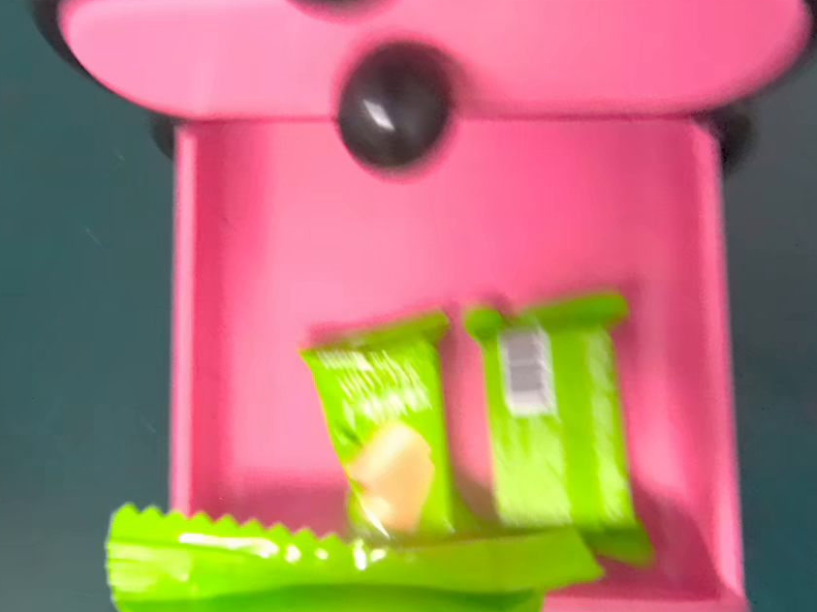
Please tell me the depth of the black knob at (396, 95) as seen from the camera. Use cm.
12.2 cm, roughly.
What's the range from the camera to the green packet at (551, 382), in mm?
The camera is 180 mm from the green packet at (551, 382).
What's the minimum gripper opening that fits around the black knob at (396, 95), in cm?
It's about 2.1 cm across.
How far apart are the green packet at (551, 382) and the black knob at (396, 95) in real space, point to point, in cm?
Just about 8.9 cm.
